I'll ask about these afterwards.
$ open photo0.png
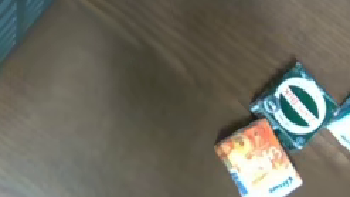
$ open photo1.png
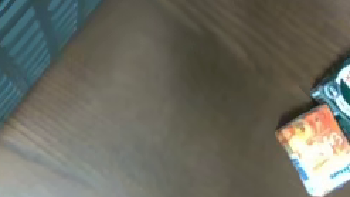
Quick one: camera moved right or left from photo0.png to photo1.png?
Left

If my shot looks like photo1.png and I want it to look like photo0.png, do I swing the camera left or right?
Right

